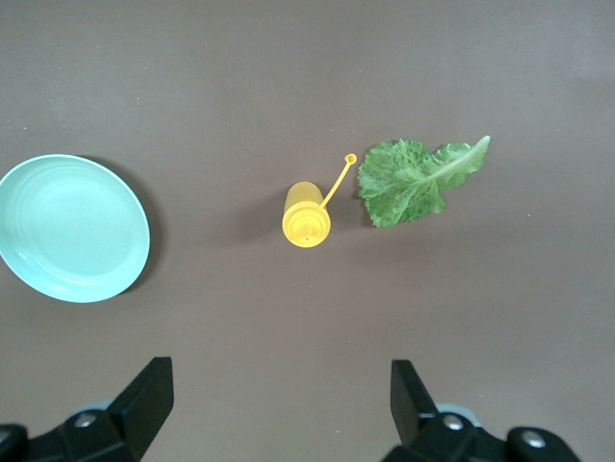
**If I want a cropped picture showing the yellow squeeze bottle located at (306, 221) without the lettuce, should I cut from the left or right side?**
Right.

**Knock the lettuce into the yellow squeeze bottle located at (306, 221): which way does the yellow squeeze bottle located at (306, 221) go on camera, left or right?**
Left.

